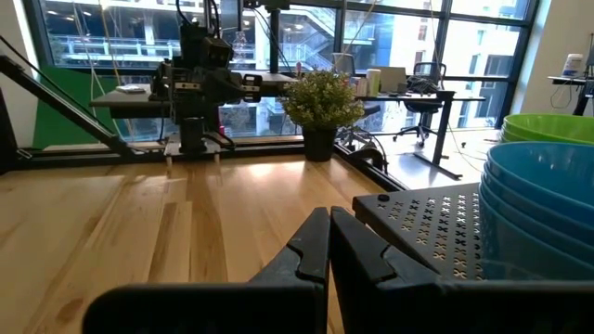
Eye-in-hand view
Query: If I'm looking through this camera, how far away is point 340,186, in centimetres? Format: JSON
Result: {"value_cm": 61.2}
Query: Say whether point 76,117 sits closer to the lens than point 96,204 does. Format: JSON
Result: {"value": false}
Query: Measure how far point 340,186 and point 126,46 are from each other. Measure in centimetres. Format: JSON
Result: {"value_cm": 330.2}
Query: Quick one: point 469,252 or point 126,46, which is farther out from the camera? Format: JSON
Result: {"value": "point 126,46"}
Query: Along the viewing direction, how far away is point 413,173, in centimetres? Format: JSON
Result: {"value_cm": 312.8}
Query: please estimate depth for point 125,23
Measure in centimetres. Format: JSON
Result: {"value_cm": 295.5}
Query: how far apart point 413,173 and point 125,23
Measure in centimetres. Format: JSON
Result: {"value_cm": 329.5}
